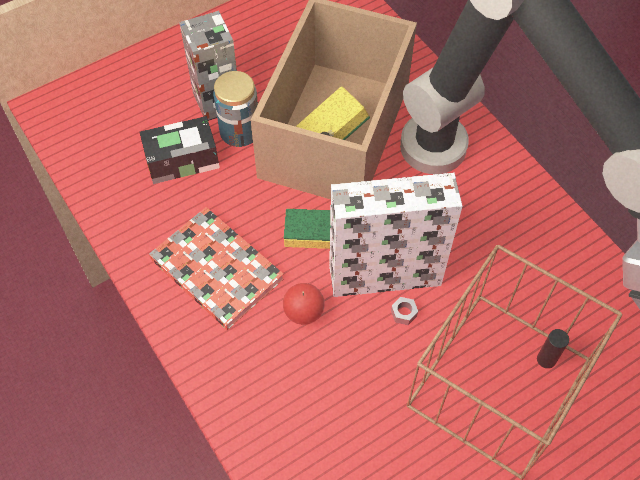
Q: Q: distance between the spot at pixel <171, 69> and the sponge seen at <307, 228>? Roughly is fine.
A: 0.5 m.
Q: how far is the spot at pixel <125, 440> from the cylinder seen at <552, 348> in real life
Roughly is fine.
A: 1.2 m.
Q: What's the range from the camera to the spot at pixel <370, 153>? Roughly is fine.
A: 1.4 m.
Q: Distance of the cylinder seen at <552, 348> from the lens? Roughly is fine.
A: 1.3 m.
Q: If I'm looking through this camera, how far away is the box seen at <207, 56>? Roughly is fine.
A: 1.5 m.
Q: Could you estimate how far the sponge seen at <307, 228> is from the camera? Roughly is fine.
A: 1.5 m.
